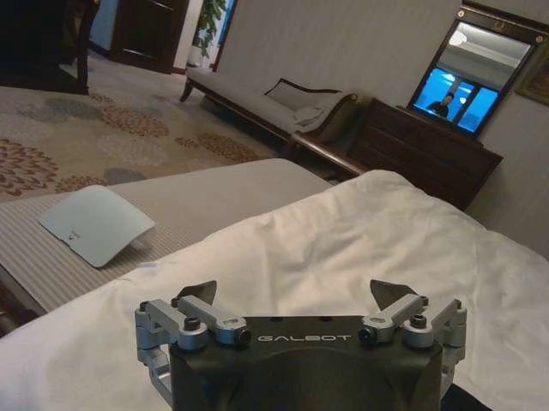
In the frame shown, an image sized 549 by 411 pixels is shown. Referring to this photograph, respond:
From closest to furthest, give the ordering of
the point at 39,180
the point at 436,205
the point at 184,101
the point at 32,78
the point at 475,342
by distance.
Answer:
the point at 475,342, the point at 436,205, the point at 39,180, the point at 32,78, the point at 184,101

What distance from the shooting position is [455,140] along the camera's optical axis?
8.958ft

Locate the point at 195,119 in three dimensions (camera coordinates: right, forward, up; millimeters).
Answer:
(-786, 3230, 877)

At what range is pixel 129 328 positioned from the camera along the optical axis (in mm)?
344

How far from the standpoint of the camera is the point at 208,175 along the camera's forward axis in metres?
1.233

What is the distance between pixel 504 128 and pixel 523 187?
0.548 meters

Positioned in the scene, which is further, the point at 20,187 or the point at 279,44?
the point at 279,44

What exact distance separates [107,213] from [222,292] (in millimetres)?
404

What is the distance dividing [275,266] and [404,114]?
8.872 feet

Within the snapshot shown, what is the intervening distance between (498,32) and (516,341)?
3.068 metres

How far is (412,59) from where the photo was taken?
10.336ft

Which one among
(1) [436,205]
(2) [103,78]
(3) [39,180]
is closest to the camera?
(1) [436,205]

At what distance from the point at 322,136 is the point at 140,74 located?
2.332 metres

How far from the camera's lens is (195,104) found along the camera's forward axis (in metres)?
3.682

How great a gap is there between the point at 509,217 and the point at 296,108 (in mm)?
2290

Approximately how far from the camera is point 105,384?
0.972 ft

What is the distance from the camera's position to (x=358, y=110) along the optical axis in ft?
10.160

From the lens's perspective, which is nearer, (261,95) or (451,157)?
(451,157)

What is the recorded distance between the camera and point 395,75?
3.243 meters

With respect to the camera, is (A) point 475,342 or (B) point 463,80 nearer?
(A) point 475,342

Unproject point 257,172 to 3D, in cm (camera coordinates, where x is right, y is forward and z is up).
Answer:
(-8.4, 145.7, 16.6)

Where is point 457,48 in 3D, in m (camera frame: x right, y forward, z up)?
(1.580, 2.956, 1.433)

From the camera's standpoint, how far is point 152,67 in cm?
423.9
